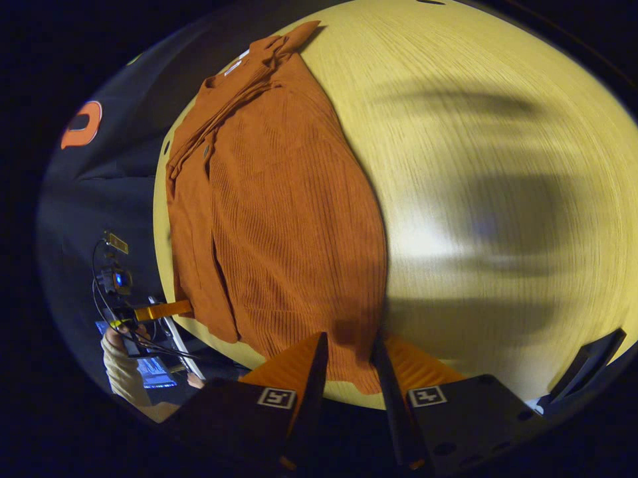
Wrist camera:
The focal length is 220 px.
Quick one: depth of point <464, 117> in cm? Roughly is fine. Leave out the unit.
9
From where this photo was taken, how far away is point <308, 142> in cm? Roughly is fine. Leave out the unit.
16
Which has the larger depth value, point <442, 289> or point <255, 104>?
point <255, 104>
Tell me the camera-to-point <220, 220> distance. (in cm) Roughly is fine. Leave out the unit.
24
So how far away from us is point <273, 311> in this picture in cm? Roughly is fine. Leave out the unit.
19
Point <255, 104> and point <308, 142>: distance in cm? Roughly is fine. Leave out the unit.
14
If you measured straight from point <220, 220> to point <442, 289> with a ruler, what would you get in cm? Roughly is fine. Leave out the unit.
24
